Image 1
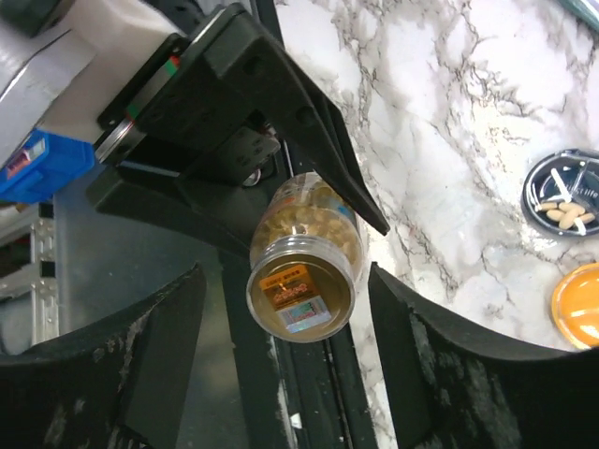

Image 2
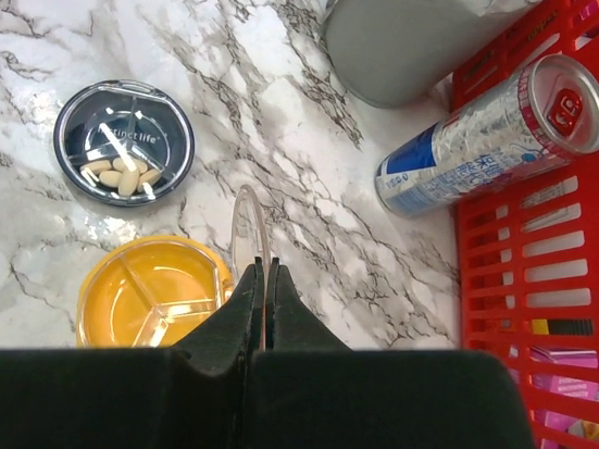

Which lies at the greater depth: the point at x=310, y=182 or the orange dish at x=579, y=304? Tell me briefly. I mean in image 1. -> The orange dish at x=579, y=304, it's more distant.
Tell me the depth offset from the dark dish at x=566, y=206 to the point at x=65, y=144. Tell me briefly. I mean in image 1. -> The point at x=65, y=144 sits 315 mm further back.
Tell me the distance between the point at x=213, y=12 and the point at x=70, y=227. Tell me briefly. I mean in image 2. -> Roughly 177 mm in a straight line.
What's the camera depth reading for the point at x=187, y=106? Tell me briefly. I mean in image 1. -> Maybe 146 mm.
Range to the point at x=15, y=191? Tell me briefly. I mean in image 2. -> About 226 mm from the camera.
